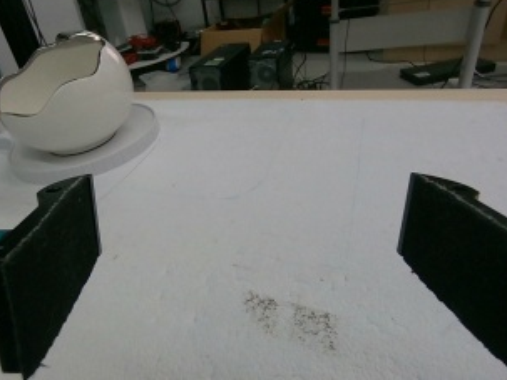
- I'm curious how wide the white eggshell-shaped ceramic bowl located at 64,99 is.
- I'd say 12.5 centimeters.
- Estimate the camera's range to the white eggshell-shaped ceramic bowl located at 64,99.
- It's roughly 31.5 centimeters from the lens.
